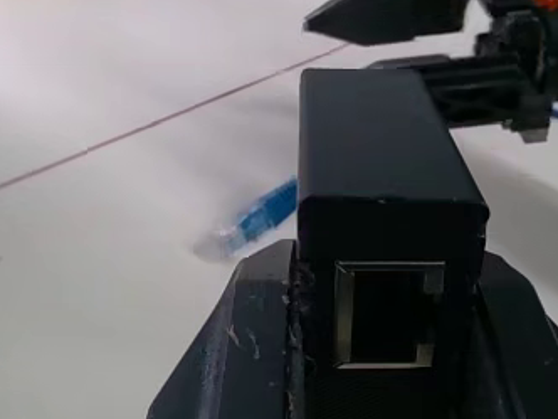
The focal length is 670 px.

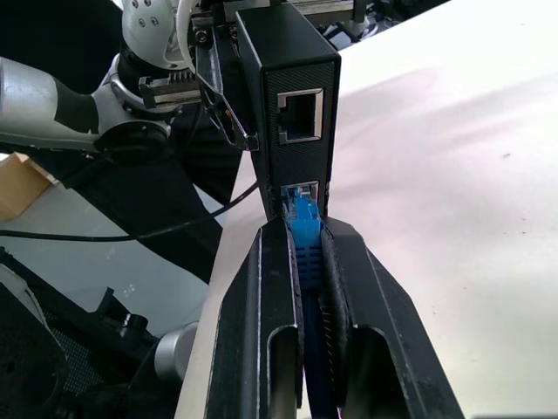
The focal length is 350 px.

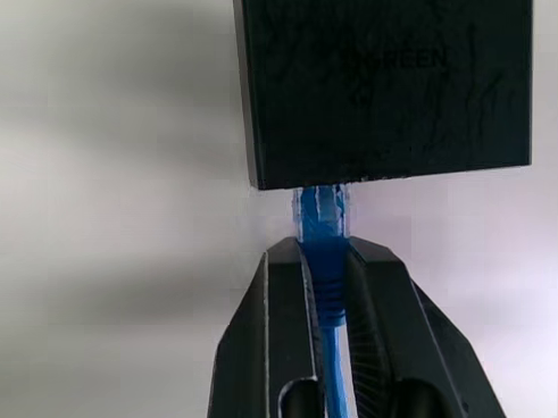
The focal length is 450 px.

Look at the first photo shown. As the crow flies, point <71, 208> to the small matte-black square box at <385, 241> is 19 centimeters.
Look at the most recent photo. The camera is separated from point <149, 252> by 11 centimeters.
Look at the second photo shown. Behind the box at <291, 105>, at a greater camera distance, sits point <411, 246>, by 13 centimeters.
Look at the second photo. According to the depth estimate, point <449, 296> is 18 centimeters from the camera.
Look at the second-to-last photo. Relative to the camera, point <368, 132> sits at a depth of 32 centimeters.
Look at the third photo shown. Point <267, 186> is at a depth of 8 centimeters.
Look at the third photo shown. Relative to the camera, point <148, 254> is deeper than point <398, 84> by 3 centimeters.
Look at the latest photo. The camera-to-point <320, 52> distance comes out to 8 centimeters.
